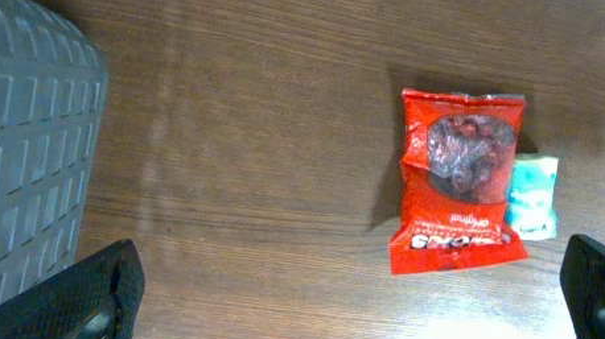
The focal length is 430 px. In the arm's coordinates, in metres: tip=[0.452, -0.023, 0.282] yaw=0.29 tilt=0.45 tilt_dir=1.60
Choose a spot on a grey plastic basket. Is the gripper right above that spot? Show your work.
Grey plastic basket: at (17, 65)
Spot straight below the gripper: (315, 142)
Error right in the picture ≈ -0.149 m
Error up in the picture ≈ 0.053 m
Picture right, in the arm's axes = (cos(yaw), sin(yaw)) = (cos(0.29), sin(0.29)) = (0.958, 0.286)
Picture up, in the arm's axes = (-sin(yaw), cos(yaw)) = (-0.286, 0.958)
Move = error right × picture right + error up × picture up = -0.149 × (0.958, 0.286) + 0.053 × (-0.286, 0.958) = (-0.158, 0.008) m
Goal = tip + move = (0.452, -0.023) + (-0.158, 0.008) = (0.294, -0.015) m
Distance to move = √((-0.158)² + 0.008²) = 0.158 m
Lined up (within 0.02 m)? 0.158 ≥ 0.02, so no
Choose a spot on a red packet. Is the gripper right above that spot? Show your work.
Red packet: at (455, 235)
Spot straight below the gripper: (315, 142)
Error right in the picture ≈ 0.117 m
Error up in the picture ≈ -0.077 m
Picture right, in the arm's axes = (cos(yaw), sin(yaw)) = (cos(0.29), sin(0.29)) = (0.958, 0.286)
Picture up, in the arm's axes = (-sin(yaw), cos(yaw)) = (-0.286, 0.958)
Move = error right × picture right + error up × picture up = 0.117 × (0.958, 0.286) + (-0.077) × (-0.286, 0.958) = (0.134, -0.040) m
Goal = tip + move = (0.452, -0.023) + (0.134, -0.040) = (0.586, -0.063) m
Distance to move = √(0.134² + (-0.040)²) = 0.140 m
Lined up (within 0.02 m)? 0.140 ≥ 0.02, so no
